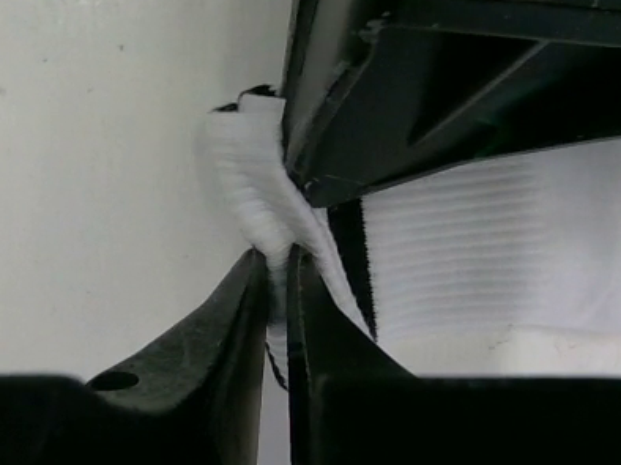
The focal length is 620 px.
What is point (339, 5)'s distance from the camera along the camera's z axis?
0.079 m

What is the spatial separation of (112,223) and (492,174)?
10.1cm

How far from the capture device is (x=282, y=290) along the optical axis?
14.7cm

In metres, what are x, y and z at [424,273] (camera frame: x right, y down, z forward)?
(0.031, 0.011, 0.171)

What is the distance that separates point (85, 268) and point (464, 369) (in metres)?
0.110

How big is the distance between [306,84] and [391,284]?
0.078 meters

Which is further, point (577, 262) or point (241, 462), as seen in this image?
point (577, 262)

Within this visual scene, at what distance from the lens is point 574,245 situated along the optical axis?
17.5 centimetres

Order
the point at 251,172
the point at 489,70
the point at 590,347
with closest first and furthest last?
the point at 489,70
the point at 251,172
the point at 590,347

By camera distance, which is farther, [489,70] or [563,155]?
[563,155]

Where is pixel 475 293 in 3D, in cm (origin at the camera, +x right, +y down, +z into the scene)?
(4.6, 1.7, 17.5)

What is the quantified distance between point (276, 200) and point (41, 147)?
6.3 centimetres

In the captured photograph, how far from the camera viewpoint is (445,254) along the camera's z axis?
170 mm

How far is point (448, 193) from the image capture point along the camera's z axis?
0.542 feet

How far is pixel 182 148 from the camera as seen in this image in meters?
0.157

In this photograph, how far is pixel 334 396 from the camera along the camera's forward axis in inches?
1.35

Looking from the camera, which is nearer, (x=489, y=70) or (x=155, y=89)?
(x=489, y=70)

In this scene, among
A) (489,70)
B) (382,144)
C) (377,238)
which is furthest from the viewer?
(377,238)

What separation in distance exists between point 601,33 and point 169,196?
0.114 meters

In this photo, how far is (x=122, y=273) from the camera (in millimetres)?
164

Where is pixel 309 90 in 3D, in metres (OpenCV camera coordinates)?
(0.000, -0.024, 0.104)

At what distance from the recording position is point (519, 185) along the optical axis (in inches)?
6.61

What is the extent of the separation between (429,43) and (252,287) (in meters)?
0.056
